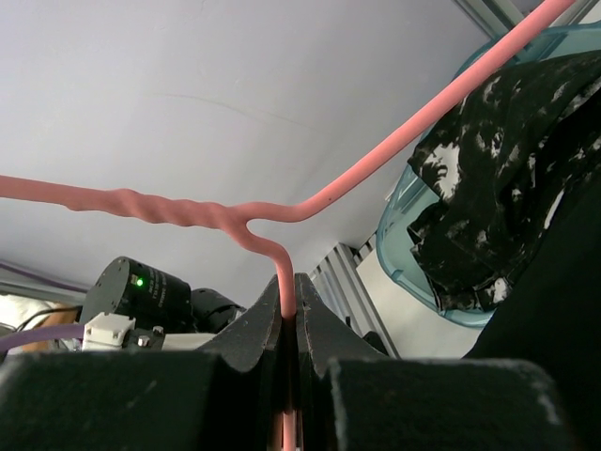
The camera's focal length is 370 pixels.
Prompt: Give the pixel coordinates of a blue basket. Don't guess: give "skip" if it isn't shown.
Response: (404, 235)

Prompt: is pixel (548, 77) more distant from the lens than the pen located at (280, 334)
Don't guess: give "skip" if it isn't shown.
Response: skip

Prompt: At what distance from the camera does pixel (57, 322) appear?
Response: About 0.677m from the camera.

